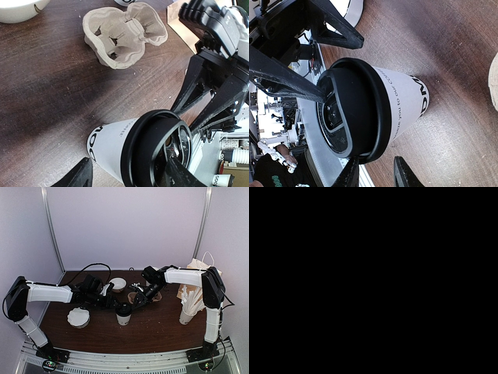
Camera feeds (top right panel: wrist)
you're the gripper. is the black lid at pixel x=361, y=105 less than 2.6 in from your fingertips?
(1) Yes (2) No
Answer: (1)
